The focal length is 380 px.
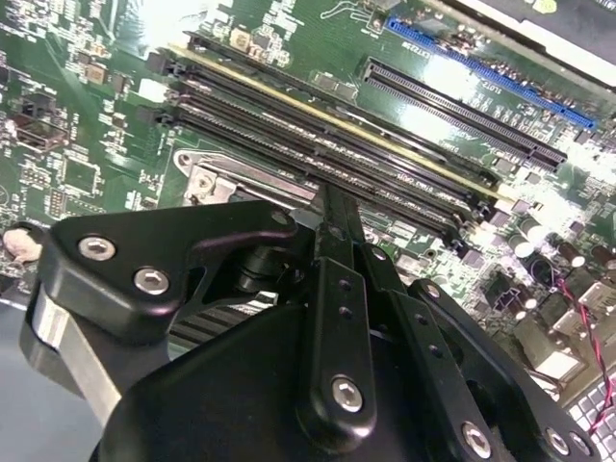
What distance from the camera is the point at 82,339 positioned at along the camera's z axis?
0.067 meters

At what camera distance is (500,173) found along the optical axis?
0.169 metres

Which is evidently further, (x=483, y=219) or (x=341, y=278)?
(x=483, y=219)

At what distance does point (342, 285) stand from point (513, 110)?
0.384ft

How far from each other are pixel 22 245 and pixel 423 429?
0.707ft

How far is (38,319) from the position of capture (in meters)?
0.074

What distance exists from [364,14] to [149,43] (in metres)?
0.087

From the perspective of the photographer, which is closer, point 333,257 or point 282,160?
point 333,257

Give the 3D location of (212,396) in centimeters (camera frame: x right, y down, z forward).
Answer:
(-1.5, 2.7, 6.1)

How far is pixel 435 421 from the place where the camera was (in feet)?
0.223

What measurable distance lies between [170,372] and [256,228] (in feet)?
0.159

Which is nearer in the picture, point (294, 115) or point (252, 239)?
point (252, 239)

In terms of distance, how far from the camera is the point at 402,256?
18.5cm

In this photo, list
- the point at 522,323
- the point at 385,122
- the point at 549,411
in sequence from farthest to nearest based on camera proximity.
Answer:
1. the point at 522,323
2. the point at 385,122
3. the point at 549,411

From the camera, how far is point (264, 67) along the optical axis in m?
0.154

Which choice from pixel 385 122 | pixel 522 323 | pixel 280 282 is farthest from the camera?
pixel 522 323

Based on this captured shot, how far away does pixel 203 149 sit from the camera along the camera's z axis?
0.572 feet

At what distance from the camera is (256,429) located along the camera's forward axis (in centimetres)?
5.9

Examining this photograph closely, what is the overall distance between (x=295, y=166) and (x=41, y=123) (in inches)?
4.66

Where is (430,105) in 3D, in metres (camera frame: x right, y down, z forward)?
(0.050, -0.050, 0.154)

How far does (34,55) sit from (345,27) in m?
0.132

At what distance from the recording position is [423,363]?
7.9 centimetres

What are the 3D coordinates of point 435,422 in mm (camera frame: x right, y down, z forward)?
(23, 35, 68)
